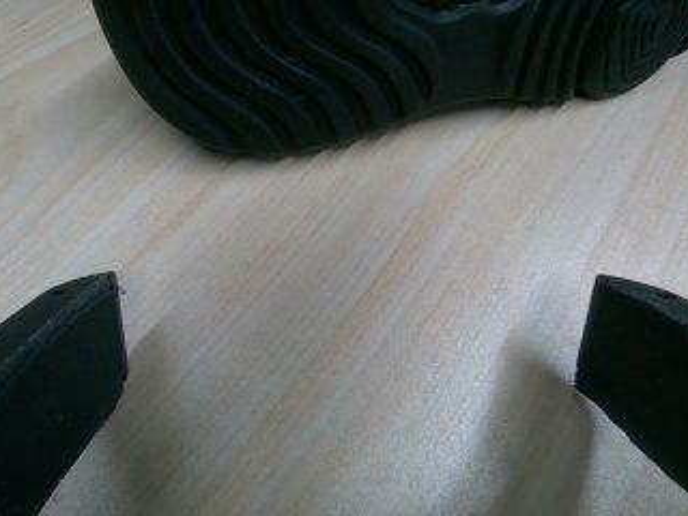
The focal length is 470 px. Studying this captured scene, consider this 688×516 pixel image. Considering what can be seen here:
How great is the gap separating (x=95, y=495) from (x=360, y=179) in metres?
0.095

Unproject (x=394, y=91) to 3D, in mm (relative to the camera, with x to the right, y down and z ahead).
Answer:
(13, -43, 121)

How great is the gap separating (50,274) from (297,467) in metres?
0.074

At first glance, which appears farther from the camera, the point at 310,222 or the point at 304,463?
the point at 310,222

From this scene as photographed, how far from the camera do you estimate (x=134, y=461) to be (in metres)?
0.092

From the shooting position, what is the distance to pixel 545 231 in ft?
0.413

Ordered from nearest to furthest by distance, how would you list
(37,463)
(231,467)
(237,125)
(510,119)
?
1. (37,463)
2. (231,467)
3. (237,125)
4. (510,119)

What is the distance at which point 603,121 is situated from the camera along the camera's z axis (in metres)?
0.145

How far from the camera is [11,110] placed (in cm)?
12.8

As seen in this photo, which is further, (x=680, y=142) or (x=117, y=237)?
(x=680, y=142)

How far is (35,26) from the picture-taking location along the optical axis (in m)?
0.143

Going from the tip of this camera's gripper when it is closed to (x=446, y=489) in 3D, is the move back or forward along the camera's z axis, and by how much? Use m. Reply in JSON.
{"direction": "back", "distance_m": 0.018}

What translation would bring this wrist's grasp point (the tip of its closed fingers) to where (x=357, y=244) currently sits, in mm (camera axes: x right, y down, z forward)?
(2, -11, 5)

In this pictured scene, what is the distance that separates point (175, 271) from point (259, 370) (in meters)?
0.032

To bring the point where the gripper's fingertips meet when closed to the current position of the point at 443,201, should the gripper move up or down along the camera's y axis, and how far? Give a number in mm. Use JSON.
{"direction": "up", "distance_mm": 23}

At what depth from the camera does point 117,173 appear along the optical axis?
0.122m

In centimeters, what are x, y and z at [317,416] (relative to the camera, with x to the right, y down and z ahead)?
(-0.6, 3.4, 10.0)

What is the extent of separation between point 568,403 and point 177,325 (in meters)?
0.089

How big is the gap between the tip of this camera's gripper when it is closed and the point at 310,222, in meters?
0.020

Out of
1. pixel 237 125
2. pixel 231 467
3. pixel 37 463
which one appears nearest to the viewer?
pixel 37 463

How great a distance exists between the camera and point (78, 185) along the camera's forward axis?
119 mm

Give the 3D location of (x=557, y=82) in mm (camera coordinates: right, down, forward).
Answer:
(59, -49, 134)

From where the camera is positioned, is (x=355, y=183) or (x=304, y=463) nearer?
(x=304, y=463)

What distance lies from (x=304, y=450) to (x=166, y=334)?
0.040 meters

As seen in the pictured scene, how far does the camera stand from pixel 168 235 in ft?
0.378

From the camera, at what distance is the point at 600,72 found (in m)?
0.135

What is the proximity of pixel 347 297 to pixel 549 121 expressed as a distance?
3.33 inches
